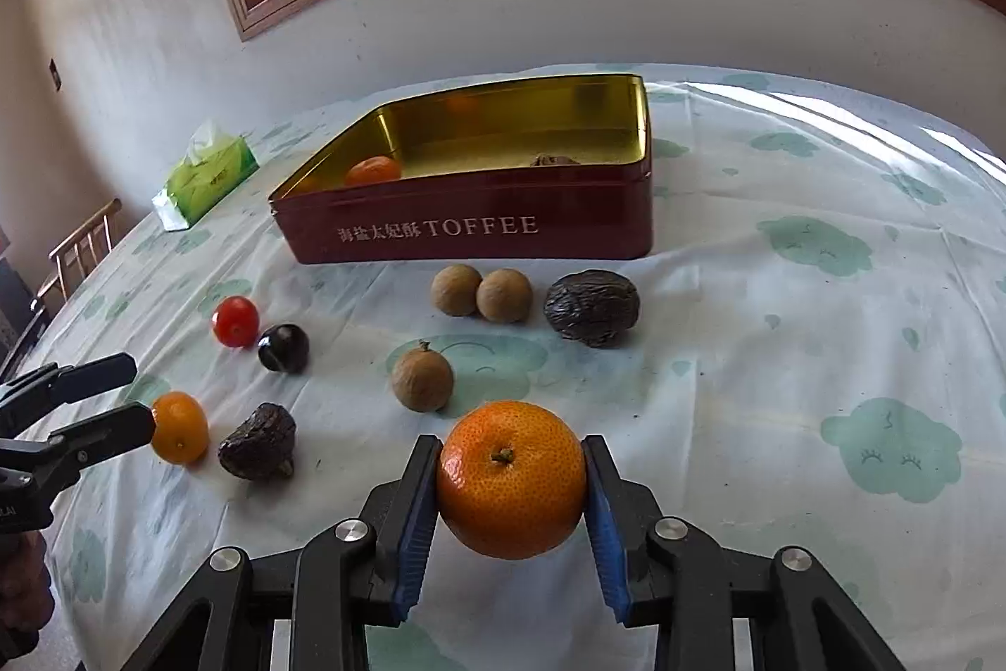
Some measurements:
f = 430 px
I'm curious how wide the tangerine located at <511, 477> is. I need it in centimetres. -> 3.6 cm
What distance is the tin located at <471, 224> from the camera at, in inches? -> 8.5 in
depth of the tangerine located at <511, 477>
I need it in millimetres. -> 94 mm
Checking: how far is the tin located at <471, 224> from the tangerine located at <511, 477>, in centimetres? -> 15.2 cm
